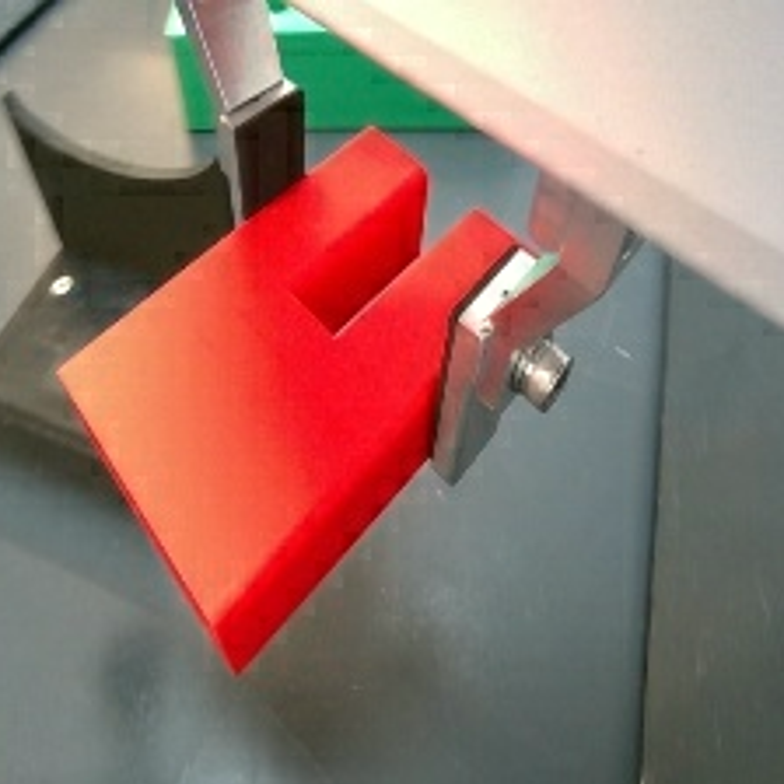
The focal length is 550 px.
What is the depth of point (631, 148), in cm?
6.1
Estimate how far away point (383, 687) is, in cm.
20.8
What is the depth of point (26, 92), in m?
0.40
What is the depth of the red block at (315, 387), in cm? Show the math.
Physical size ≈ 10.5 cm
Edge pixels: (145, 523), (507, 235)
Apparent size = √((507 − 145)² + (523 − 235)²) = 463 px
Depth = focal length × physical size ÷ apparent size = 550 × 10.5 ÷ 463 = 12.5 cm
